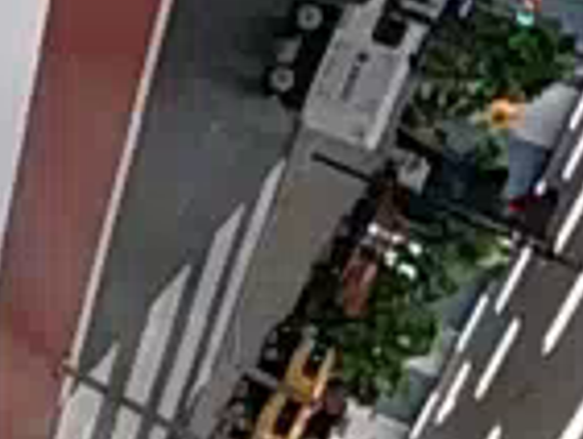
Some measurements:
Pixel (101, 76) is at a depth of 9.2 feet.
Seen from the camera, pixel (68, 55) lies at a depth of 8.3 feet.
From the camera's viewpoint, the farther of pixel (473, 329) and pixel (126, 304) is pixel (473, 329).
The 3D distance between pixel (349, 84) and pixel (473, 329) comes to 21.2 feet.
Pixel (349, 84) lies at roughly 15.6 feet from the camera.
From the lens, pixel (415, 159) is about 29.6 feet away.
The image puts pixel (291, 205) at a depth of 24.7 feet.
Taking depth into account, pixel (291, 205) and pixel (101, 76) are 15.6 feet apart.
